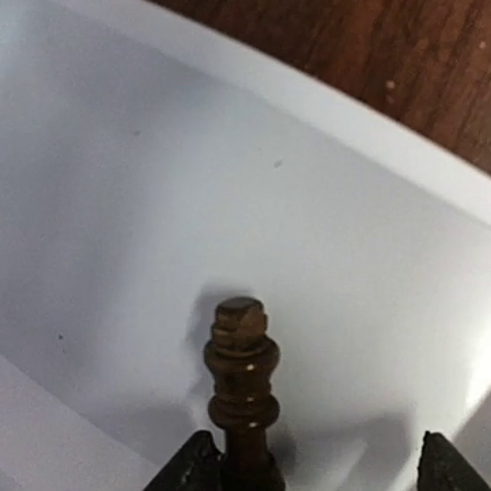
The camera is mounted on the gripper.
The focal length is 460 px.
L/R of the white tray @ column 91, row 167 w.r.t. gripper: left
the white tray forward distance from tips along the gripper's axis (m): 0.032
Image vertical correction to aim the gripper at the white tray: up
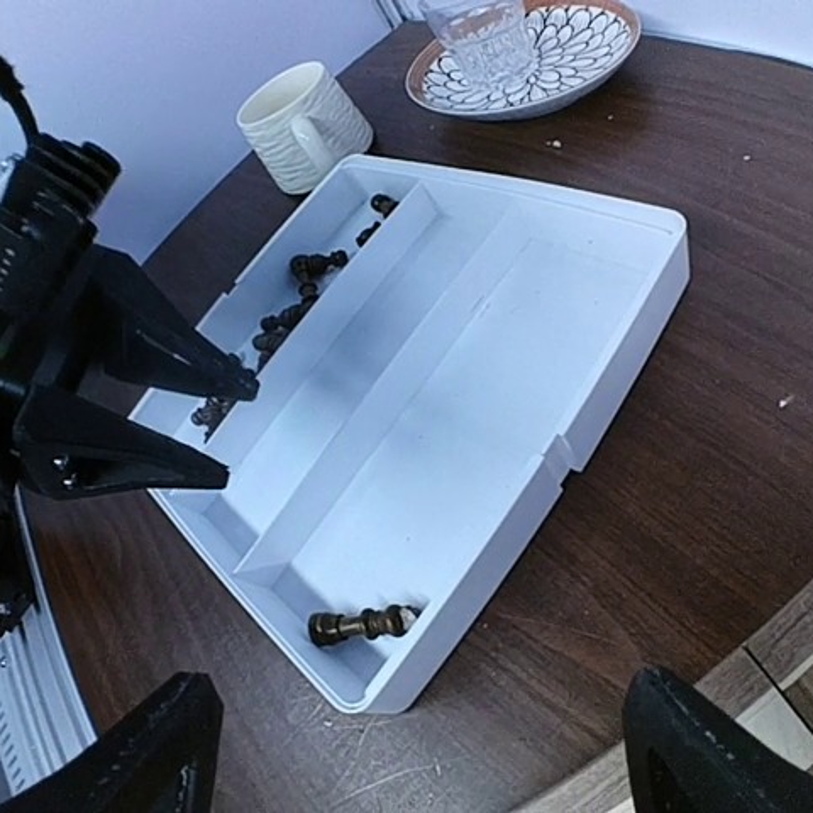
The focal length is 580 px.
L/R of the white rectangular divided tray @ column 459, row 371 w.r.t. gripper: right
the white rectangular divided tray forward distance from tips along the gripper's axis (m): 0.233
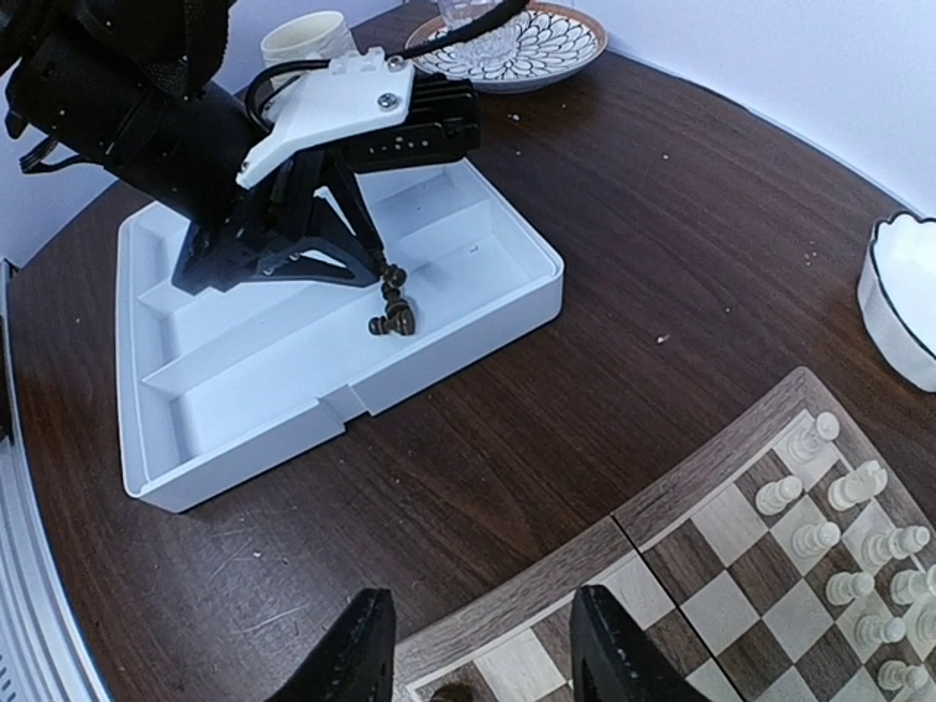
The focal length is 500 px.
L/R of the white scalloped bowl @ column 898, row 277 w.r.t. gripper: right
the white tray @ column 239, row 379 forward distance from tips along the gripper's axis (m): 0.205
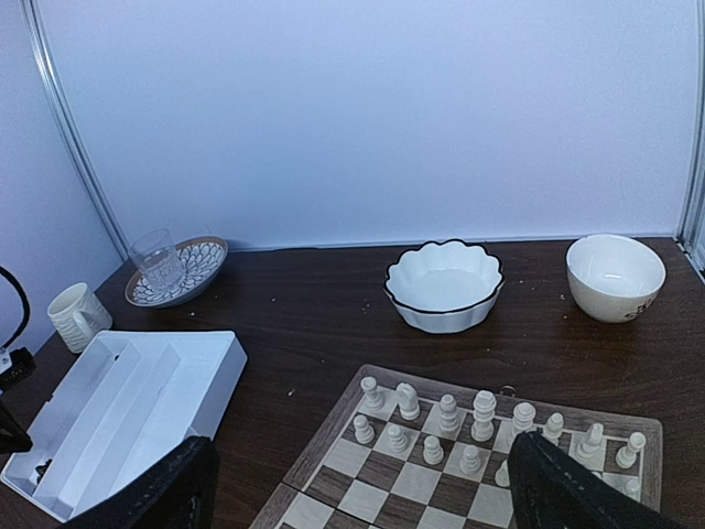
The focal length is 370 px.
L/R of the board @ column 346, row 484 w.r.t. gripper: left
the white tray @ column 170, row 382 forward distance from tips along the gripper's axis (m): 0.247
